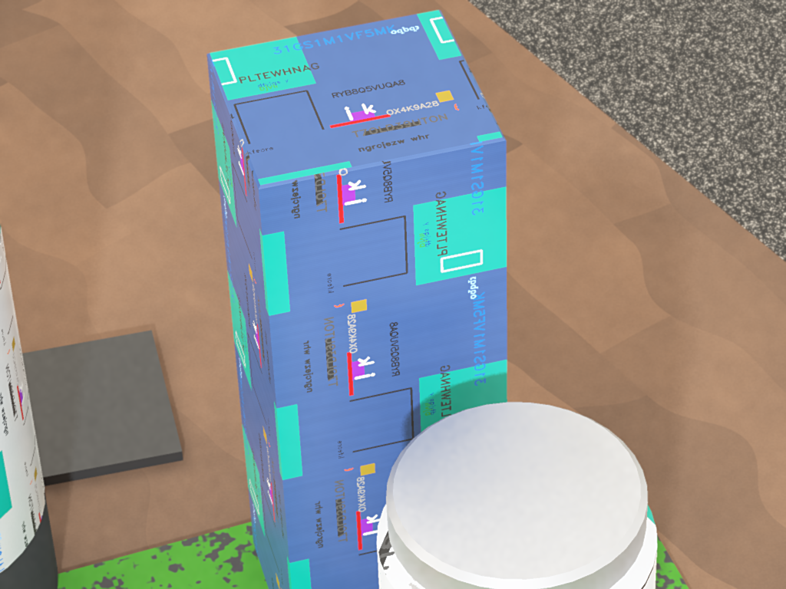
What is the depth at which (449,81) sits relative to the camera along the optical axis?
78.2 cm

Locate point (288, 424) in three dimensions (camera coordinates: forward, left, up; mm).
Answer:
(810, 31, -39)

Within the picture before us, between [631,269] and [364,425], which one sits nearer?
[364,425]

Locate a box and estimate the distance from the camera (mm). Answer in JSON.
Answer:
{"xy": [355, 273], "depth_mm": 778}

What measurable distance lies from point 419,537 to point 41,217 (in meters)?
0.37

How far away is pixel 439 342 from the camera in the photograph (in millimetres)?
805

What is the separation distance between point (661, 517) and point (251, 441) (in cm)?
15.6

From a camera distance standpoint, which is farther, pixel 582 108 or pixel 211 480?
pixel 582 108

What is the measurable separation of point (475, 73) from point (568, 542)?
424 millimetres

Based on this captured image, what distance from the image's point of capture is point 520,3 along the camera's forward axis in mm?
2493

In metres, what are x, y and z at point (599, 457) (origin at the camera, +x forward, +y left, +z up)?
(0.774, -0.059, -0.047)

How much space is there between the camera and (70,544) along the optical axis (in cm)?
94.3

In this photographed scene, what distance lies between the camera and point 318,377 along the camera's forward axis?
80.1 centimetres

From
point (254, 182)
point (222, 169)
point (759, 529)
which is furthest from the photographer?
point (759, 529)

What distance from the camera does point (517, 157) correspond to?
3.600 feet

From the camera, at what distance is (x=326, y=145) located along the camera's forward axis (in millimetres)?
761

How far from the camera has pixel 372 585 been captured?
867 millimetres

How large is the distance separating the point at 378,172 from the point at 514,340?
268mm
